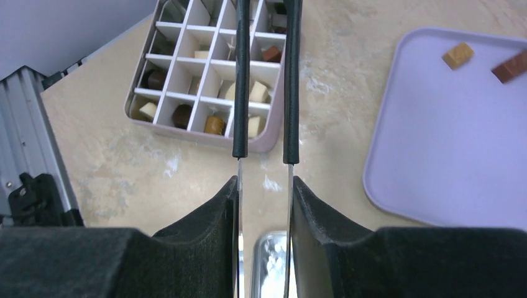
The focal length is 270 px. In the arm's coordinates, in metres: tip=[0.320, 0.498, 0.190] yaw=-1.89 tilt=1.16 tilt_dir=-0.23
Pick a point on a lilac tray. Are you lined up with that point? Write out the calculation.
Lilac tray: at (445, 176)
Spot straight below the gripper: (297, 203)
Offset right in the picture ≈ 0.159 m
Offset up in the picture ≈ 0.025 m
Picture right, in the arm's axes = (cos(yaw), sin(yaw)) = (cos(-1.89), sin(-1.89)) = (-0.314, -0.949)
Picture up, in the arm's axes = (-sin(yaw), cos(yaw)) = (0.949, -0.314)
Move = offset right × picture right + offset up × picture up = 0.159 × (-0.314, -0.949) + 0.025 × (0.949, -0.314) = (-0.026, -0.159) m
New position = tip + move = (0.320, 0.498) + (-0.026, -0.159) = (0.294, 0.339) m
Distance to move = √((-0.026)² + (-0.159)²) = 0.161 m
Lined up (within 0.02 m)? 0.161 ≥ 0.02, so no
